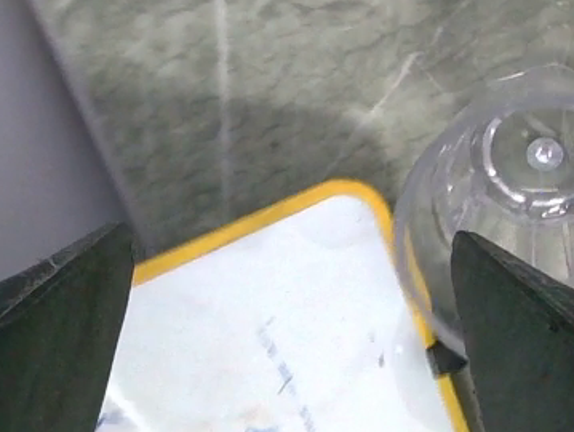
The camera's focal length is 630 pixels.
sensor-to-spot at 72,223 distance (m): 0.333
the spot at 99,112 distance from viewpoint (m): 0.308
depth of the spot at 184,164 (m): 0.302
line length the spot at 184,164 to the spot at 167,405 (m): 0.113
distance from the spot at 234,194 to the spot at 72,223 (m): 0.095
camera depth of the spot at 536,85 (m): 0.233
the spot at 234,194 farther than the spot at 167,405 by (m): 0.055
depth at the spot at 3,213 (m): 0.299
